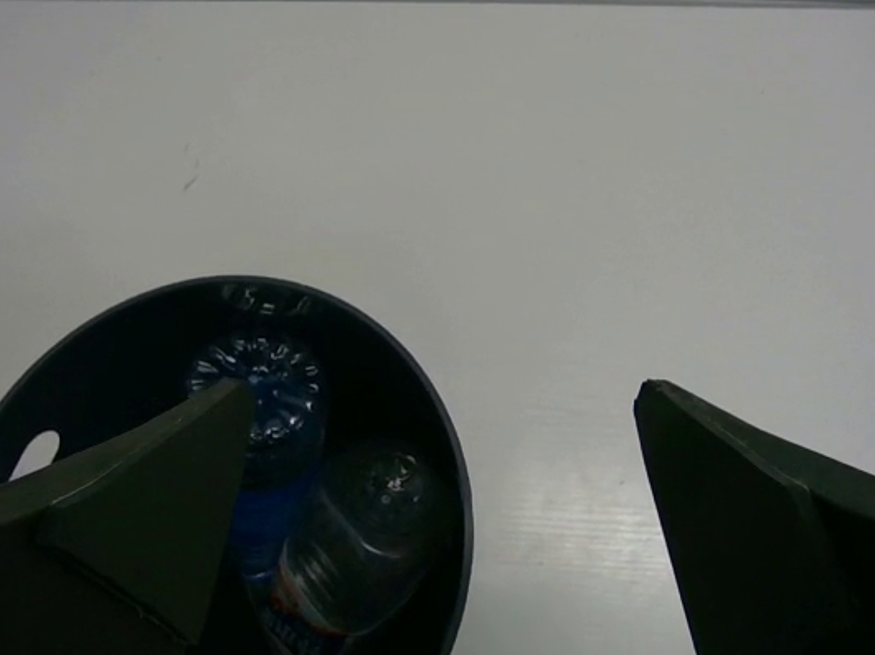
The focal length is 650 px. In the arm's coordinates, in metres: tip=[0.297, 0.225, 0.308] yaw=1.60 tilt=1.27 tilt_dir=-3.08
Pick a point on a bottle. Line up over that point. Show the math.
Bottle: at (373, 518)
Going straight down, the gripper lands at: (471, 465)
Gap right in the picture ≈ -0.046 m
Gap up in the picture ≈ -0.013 m
Picture right, in the arm's axes = (cos(yaw), sin(yaw)) = (cos(1.60), sin(1.60)) = (-0.029, 1.000)
Picture up, in the arm's axes = (-sin(yaw), cos(yaw)) = (-1.000, -0.029)
Move = gap right × picture right + gap up × picture up = -0.046 × (-0.029, 1.000) + (-0.013) × (-1.000, -0.029) = (0.014, -0.046) m
New position = tip + move = (0.297, 0.225) + (0.014, -0.046) = (0.311, 0.179) m
Length of the move = √(0.014² + (-0.046)²) = 0.048 m
Lined up before the move (within 0.02 m)? 0.048 ≥ 0.02, so no
